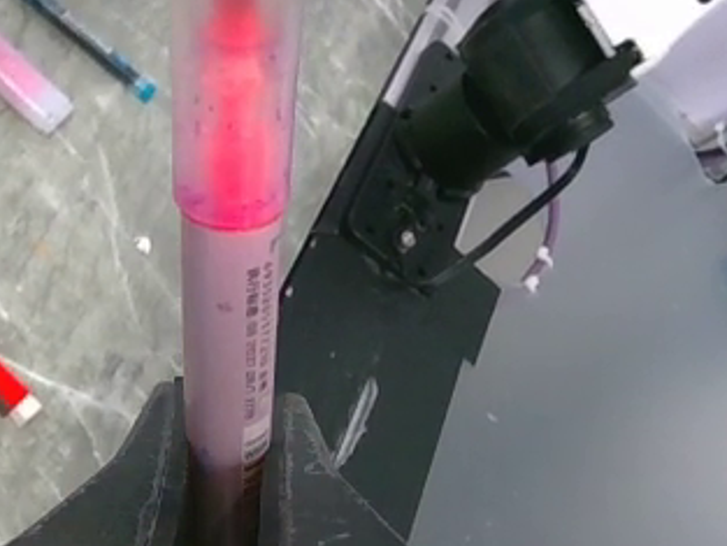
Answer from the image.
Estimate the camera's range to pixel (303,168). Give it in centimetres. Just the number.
52.5
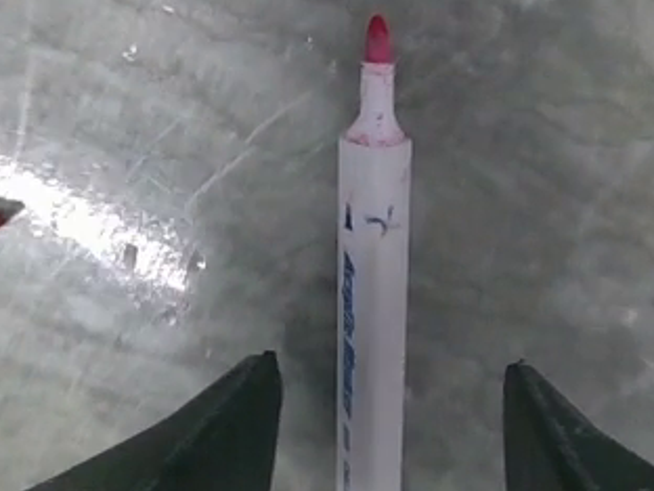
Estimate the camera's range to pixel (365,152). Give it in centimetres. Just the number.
14.6
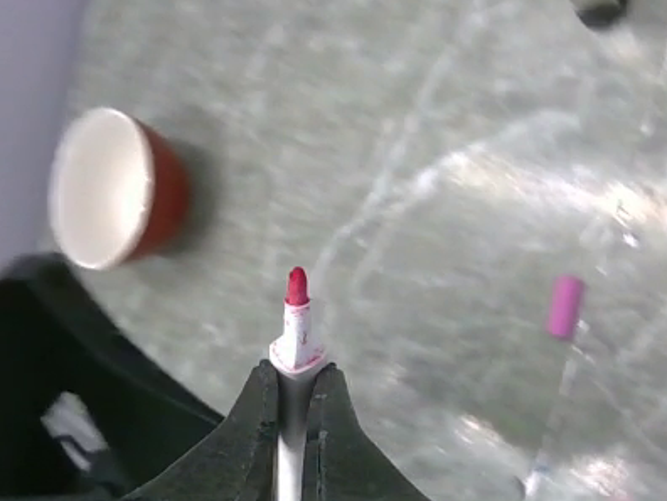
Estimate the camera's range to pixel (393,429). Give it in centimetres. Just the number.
39.4
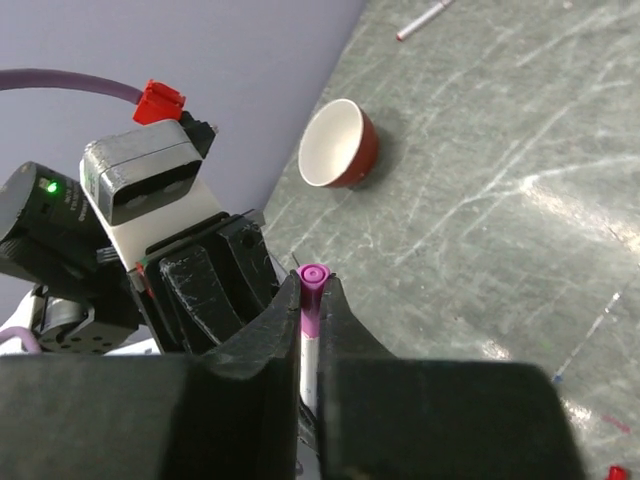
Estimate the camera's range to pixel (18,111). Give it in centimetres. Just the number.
49.1
